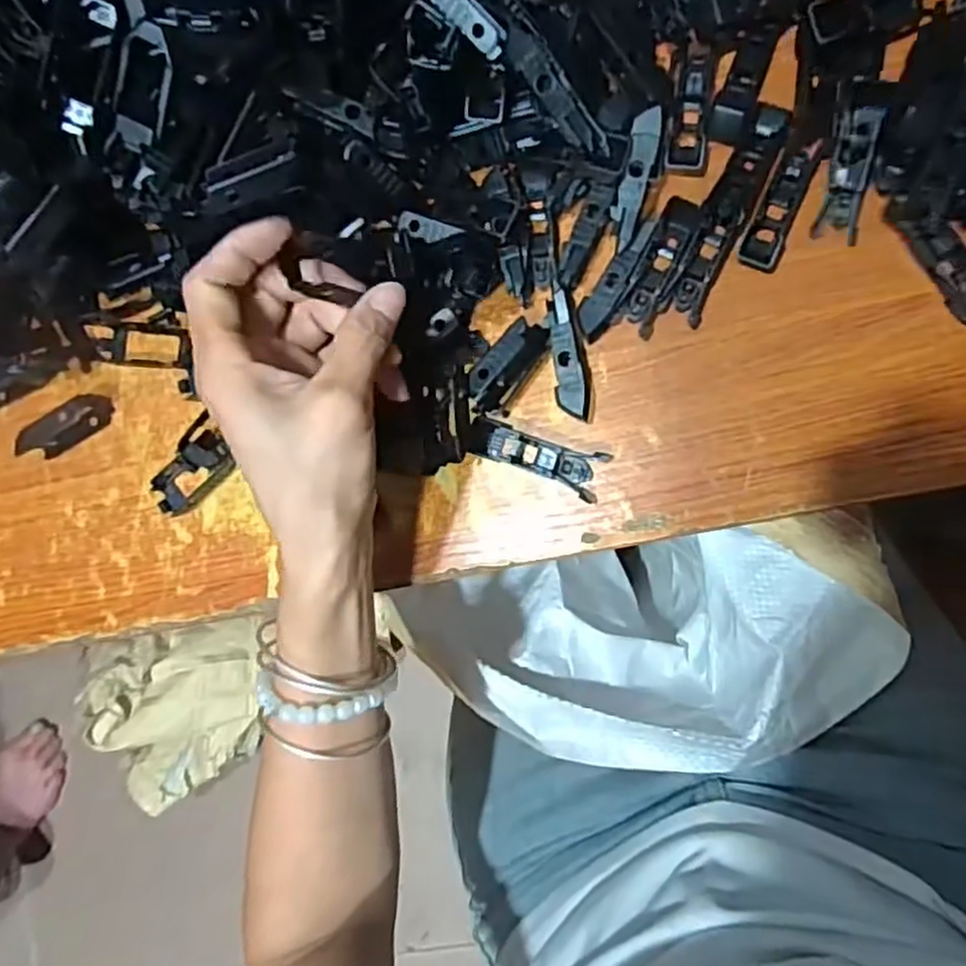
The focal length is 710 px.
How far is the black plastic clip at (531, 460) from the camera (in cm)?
34.7
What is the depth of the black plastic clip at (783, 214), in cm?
33.8
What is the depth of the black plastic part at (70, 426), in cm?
37.7
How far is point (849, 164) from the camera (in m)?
0.323
